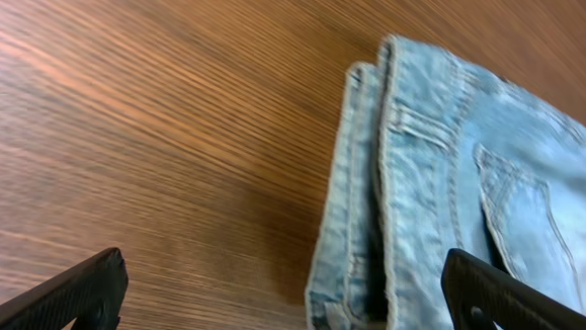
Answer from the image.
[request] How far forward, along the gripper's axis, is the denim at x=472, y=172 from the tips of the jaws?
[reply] 126 millimeters.
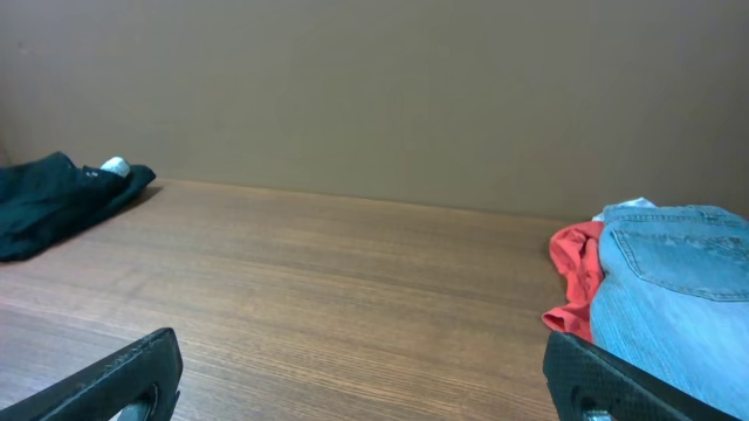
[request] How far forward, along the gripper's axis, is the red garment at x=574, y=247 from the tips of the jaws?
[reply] 332 millimeters.
